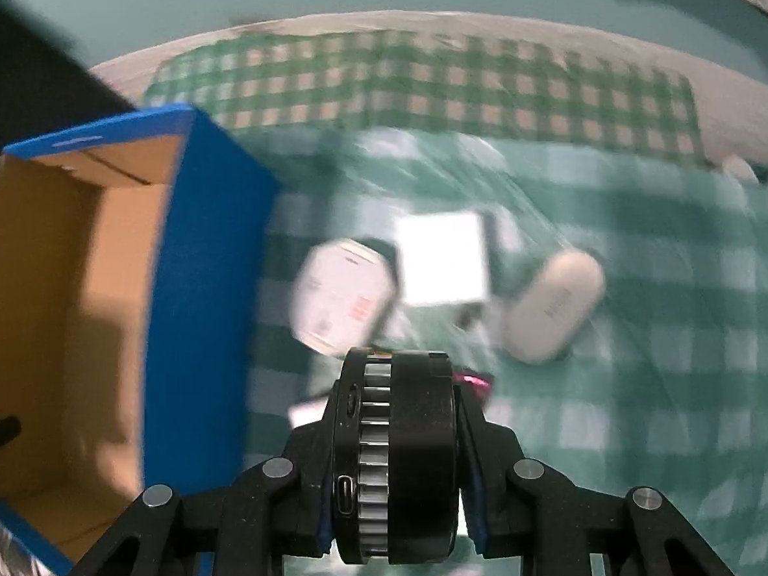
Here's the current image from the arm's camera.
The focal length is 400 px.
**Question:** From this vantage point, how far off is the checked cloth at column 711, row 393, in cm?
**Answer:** Estimated at 21.5 centimetres.

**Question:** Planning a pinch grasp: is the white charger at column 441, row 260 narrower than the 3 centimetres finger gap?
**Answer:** No

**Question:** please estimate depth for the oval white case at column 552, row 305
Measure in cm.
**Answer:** About 21.4 centimetres from the camera.

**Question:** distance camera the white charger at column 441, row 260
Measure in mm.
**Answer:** The depth is 224 millimetres.

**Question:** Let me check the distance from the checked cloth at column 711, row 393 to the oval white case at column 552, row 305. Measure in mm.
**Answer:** Around 149 millimetres, point to point.

